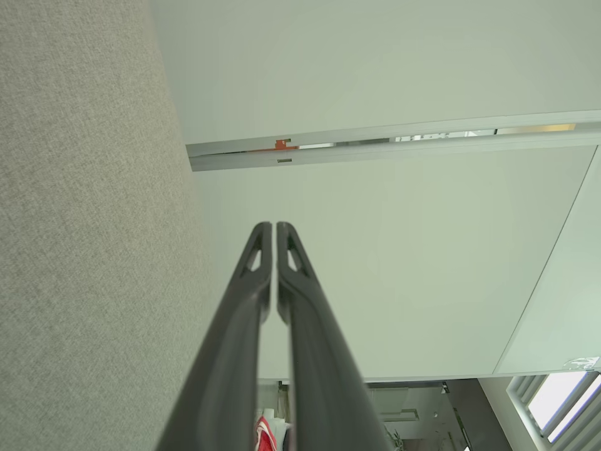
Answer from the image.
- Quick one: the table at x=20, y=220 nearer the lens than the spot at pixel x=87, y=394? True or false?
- true
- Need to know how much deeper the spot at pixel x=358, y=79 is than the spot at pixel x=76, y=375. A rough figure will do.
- 41 cm farther.
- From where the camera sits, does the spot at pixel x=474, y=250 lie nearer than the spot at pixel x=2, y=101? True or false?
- false
